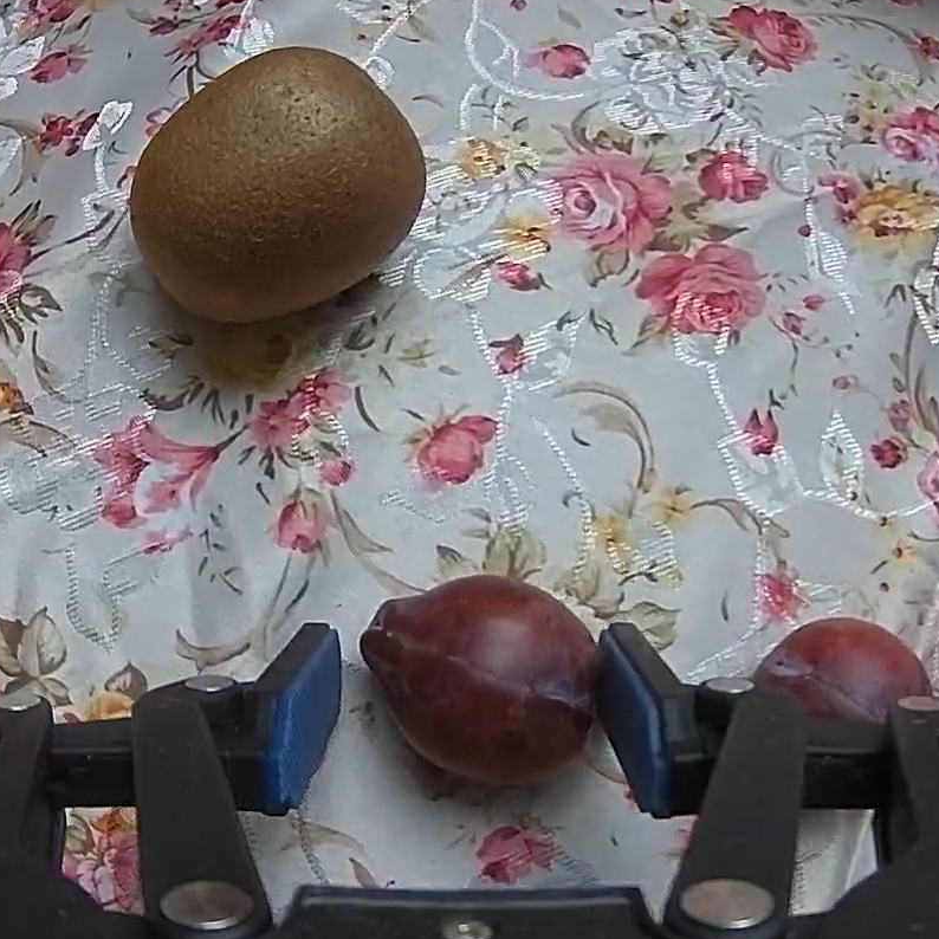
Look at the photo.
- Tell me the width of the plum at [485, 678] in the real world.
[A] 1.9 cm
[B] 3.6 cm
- B
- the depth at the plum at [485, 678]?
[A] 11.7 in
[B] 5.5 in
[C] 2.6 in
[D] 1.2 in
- B
